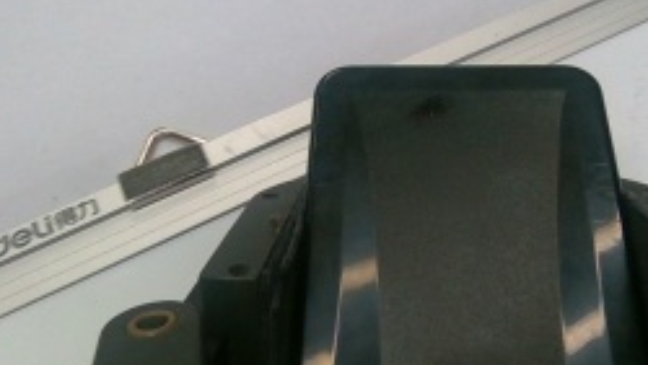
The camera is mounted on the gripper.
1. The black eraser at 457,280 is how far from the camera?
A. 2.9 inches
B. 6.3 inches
A
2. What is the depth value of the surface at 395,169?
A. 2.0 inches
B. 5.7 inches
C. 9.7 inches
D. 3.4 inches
D
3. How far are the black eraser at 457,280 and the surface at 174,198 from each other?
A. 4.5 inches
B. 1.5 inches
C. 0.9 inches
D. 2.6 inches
D
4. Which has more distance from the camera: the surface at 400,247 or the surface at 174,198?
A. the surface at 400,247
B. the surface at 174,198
B
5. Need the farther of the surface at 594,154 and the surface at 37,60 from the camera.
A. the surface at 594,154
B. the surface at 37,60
B
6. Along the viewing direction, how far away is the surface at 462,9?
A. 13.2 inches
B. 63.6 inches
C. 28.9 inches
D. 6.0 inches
D
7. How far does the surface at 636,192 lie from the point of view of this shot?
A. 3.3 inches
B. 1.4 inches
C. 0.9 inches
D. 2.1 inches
A
